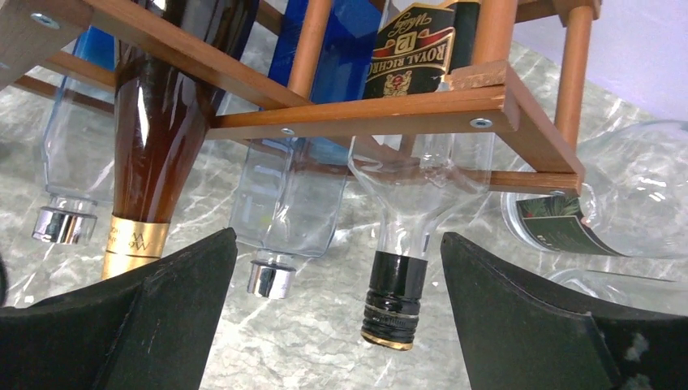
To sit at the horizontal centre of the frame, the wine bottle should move left.
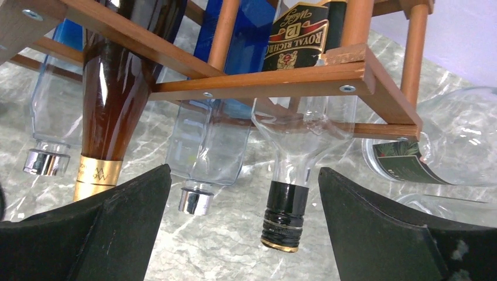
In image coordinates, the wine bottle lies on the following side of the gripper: right.
